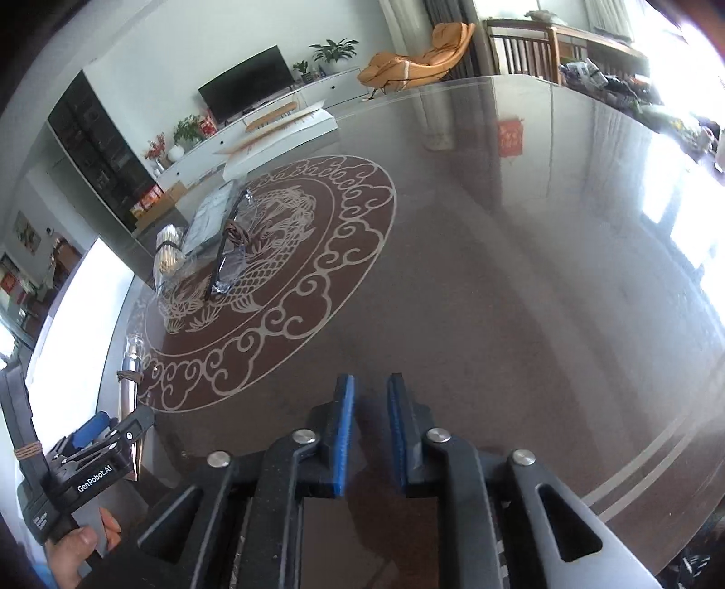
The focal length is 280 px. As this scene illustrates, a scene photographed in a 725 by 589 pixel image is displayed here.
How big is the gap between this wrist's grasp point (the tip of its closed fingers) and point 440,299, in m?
0.06

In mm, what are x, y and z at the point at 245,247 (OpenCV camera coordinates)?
(-115, -61, 242)

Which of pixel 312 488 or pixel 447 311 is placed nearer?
pixel 312 488

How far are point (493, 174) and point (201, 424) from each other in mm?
289

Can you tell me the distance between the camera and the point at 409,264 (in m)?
0.17

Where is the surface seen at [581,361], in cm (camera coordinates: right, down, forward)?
(10.2, 2.4, 10.3)

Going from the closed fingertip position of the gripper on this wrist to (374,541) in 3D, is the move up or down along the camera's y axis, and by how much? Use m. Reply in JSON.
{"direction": "down", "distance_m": 0.061}

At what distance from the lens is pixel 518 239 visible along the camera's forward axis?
0.15 m

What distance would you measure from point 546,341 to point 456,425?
0.06 meters

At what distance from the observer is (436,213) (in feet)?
0.61

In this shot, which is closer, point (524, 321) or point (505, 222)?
point (524, 321)

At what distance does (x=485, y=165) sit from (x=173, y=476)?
1.128 feet

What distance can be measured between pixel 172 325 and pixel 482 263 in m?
0.27

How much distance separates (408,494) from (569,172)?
264mm

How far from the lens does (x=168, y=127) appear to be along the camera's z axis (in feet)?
6.11

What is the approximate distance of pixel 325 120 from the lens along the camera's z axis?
359 millimetres

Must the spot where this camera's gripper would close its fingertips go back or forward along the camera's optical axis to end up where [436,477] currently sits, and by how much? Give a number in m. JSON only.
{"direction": "back", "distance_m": 0.062}

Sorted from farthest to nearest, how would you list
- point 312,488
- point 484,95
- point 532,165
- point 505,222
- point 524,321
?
point 484,95, point 532,165, point 505,222, point 524,321, point 312,488

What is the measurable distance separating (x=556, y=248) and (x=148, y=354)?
35.1cm

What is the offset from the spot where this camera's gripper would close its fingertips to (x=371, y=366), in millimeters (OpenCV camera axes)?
(1, -9, 8)

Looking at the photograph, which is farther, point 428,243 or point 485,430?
point 428,243

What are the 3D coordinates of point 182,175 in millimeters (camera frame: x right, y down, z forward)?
(-1938, -1428, 2199)

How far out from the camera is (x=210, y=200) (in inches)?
13.49

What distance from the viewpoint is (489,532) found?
42mm

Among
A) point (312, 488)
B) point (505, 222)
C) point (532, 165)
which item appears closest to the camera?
point (312, 488)

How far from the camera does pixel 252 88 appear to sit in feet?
6.12

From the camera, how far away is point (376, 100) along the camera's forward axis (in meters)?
0.42
